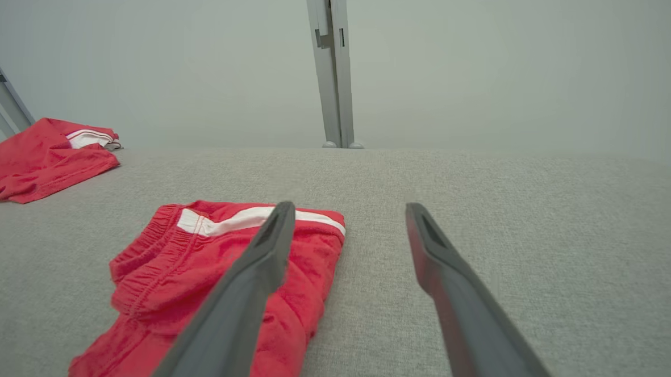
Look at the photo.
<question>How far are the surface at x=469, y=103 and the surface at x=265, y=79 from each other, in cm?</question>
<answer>about 47.8 centimeters</answer>
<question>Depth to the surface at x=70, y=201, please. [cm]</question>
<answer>about 36.2 centimeters</answer>
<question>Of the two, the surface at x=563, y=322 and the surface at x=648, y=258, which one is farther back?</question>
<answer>the surface at x=648, y=258</answer>
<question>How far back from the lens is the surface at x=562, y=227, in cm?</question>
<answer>about 24.6 centimeters</answer>
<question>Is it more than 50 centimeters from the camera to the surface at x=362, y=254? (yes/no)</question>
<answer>no</answer>
